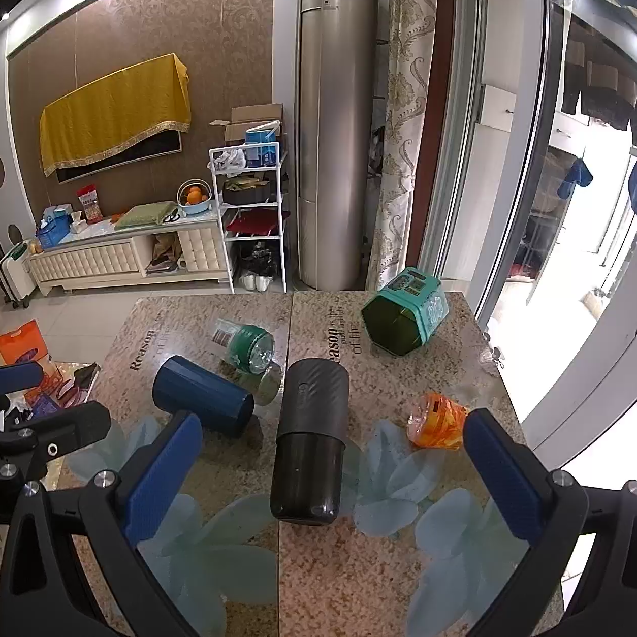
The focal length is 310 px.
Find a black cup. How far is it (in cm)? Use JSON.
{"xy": [310, 435], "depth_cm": 29.6}
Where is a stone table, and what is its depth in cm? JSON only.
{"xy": [434, 561], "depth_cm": 25.2}
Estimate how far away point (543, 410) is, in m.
0.627
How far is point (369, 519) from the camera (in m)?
0.293
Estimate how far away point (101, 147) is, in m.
1.312
